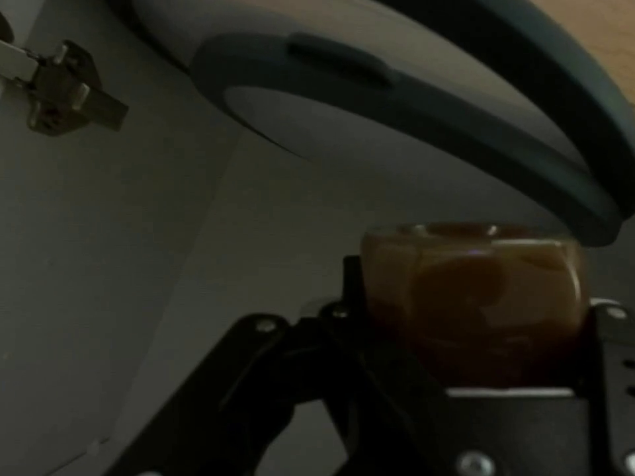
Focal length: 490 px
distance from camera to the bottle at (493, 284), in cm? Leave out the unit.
11.5
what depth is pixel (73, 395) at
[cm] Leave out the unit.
41.6
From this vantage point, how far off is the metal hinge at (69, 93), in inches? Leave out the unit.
10.1
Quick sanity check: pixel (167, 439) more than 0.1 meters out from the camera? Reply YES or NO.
NO
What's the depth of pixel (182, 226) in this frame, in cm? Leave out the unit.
47.5
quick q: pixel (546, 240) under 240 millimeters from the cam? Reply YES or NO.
YES
